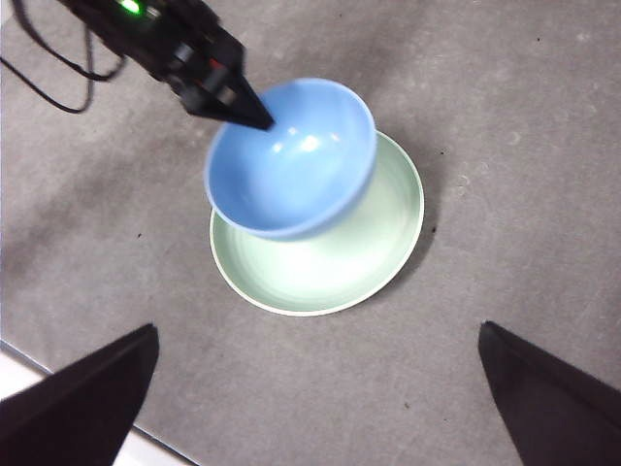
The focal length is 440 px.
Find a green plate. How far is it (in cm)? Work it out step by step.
Position in the image: (320, 276)
Endpoints: (230, 284), (423, 191)
Size in the image = √((423 - 230)² + (284 - 191)²) = 214 px
Actual size ≈ 18.7 cm
Distance from the camera = focal length × actual size / size in the image = 440 × 18.7 / 214 = 38.4 cm
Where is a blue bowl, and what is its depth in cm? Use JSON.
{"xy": [285, 182], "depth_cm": 37.6}
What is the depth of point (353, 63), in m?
0.497
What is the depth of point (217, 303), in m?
0.407
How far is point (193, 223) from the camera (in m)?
0.453
